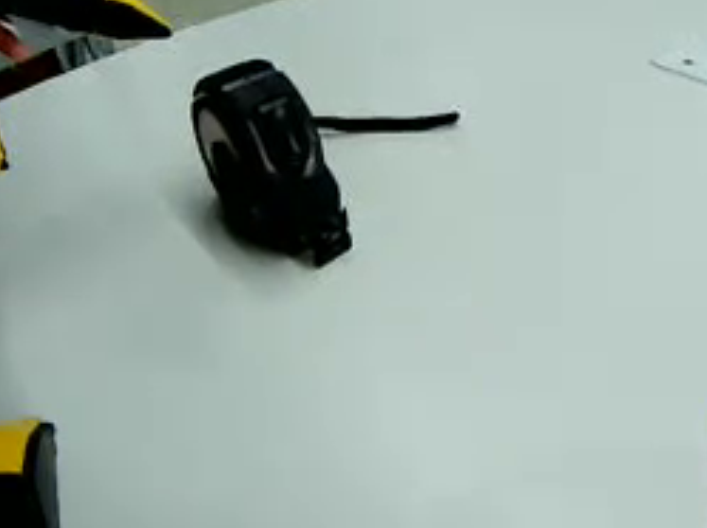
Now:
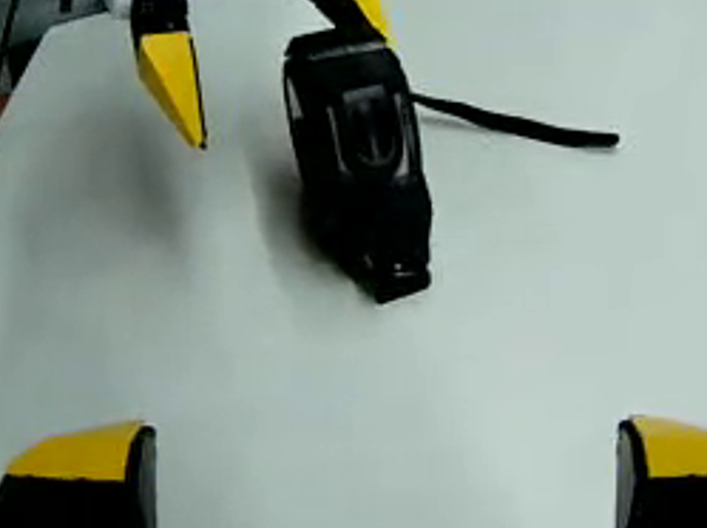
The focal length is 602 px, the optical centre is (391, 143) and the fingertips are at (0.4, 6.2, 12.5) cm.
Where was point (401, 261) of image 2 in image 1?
[326, 229]
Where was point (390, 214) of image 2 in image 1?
[306, 198]
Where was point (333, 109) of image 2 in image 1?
[253, 121]
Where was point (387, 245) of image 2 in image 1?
[311, 220]
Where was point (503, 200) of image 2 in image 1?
[379, 181]
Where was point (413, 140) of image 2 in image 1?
[314, 138]
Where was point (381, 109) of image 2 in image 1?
[292, 113]
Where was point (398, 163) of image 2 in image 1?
[308, 156]
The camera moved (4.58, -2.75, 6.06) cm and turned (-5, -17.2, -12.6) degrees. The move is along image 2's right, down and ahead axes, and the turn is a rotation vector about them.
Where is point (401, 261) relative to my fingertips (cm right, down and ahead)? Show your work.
Match in image 1: (326, 229)
Lens distortion: small
Without the rotation = (326, 229) rotated by (5, 17.2, 12.6) degrees = (495, 180)
Disparity in x = 495 − 401 = 94 px
Pixels from centre = 495 − 391 = 104 px
Depth = (focal length × move right − pixels from centre × move ahead) ÷ disparity = (602 × 4.58 − 104 × 6.06) ÷ 94 = (2757.16 − 630.24) ÷ 94 = 2126.92 ÷ 94 = 22.6 cm
Right of the camera = (x − centre x) × depth ÷ focal length = (401 − 391) × 22.6 ÷ 602 = 0.4 cm
Down from the camera = (y − centre y) × depth ÷ focal length = (261 − 143) × 22.6 ÷ 602 = 4.4 cm
From the fingertips = (right, down, depth) − fingertips = (0.4, 4.4, 22.6) − (0.4, 6.2, 12.5) = (0.0, -1.8, 10.1) cm
If I closed now, would that point be between the fingertips? no
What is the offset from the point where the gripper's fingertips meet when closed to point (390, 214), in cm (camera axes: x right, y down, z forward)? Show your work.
Match in image 1: (306, 198)
Lens distortion: small
Without the rotation = (306, 198) rotated by (5, 17.2, 12.6) degrees = (483, 145)
Disparity in x = 483 − 390 = 93 px
Pixels from centre = 483 − 391 = 92 px
Depth = (focal length × move right − pixels from centre × move ahead) ÷ disparity = (602 × 4.58 − 92 × 6.06) ÷ 93 = (2757.16 − 557.52) ÷ 93 = 2199.64 ÷ 93 = 23.7 cm
Right of the camera = (x − centre x) × depth ÷ focal length = (390 − 391) × 23.7 ÷ 602 = 0.0 cm
Down from the camera = (y − centre y) × depth ÷ focal length = (214 − 143) × 23.7 ÷ 602 = 2.8 cm
From the fingertips = (right, down, depth) − fingertips = (0.0, 2.8, 23.7) − (0.4, 6.2, 12.5) = (-0.4, -3.4, 11.2) cm
If I closed now, would that point be between the fingertips? no
